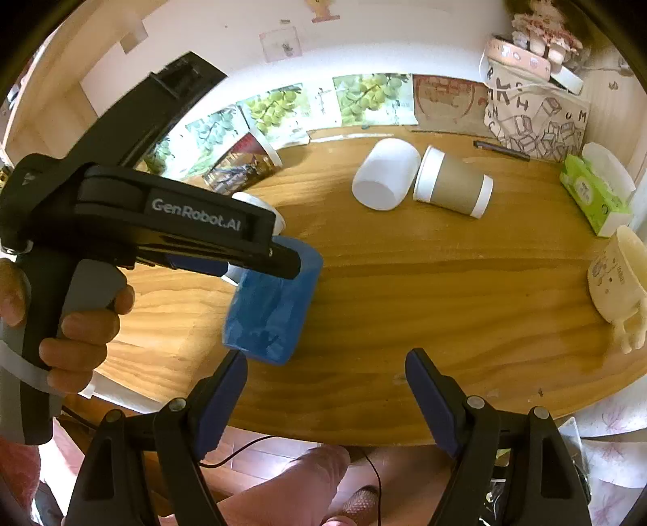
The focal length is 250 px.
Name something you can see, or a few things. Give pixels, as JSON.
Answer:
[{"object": "cream mug", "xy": [619, 279]}]

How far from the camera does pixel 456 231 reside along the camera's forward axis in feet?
0.82

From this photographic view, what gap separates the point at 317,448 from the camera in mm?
689

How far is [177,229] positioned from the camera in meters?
0.07

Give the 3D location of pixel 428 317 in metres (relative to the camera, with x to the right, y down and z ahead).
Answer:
(0.091, 0.028, 0.209)

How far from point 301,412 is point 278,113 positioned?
542mm

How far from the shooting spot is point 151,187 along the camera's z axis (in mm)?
62

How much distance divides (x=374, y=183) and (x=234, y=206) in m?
0.20

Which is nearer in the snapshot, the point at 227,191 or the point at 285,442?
the point at 227,191

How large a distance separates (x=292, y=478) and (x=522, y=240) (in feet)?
1.89

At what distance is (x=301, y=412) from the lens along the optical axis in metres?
0.19

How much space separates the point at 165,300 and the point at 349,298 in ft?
0.81

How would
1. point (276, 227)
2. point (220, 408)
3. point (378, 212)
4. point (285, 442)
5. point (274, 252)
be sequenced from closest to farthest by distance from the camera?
point (220, 408)
point (274, 252)
point (276, 227)
point (378, 212)
point (285, 442)

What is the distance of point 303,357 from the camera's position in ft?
0.70

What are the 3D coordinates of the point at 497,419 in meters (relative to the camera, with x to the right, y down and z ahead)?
(0.057, 0.045, 0.060)

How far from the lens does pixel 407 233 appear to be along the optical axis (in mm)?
260

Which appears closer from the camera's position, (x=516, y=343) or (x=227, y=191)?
(x=516, y=343)

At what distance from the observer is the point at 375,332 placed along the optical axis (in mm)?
213
